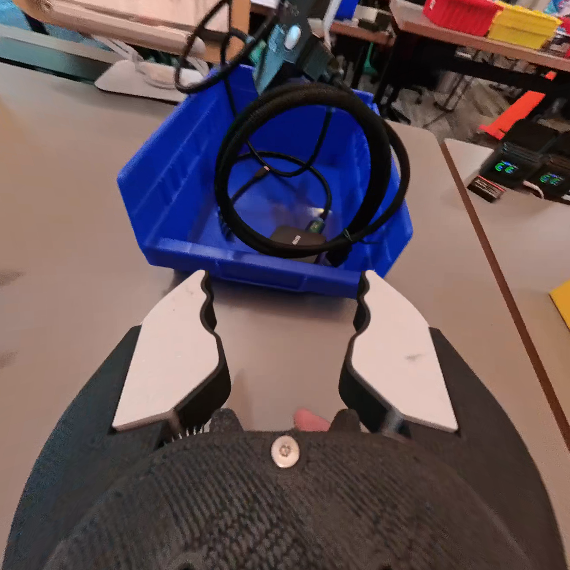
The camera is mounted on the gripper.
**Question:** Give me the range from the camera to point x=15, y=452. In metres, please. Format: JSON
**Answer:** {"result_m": 0.154}

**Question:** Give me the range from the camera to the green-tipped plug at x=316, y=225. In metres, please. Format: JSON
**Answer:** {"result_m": 0.284}

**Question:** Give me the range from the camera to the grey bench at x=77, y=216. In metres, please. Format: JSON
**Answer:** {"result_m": 0.267}

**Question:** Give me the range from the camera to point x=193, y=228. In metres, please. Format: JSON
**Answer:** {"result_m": 0.280}

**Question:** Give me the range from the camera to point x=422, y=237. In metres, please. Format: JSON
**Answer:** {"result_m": 0.338}

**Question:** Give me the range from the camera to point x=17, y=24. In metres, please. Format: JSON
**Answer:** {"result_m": 2.381}

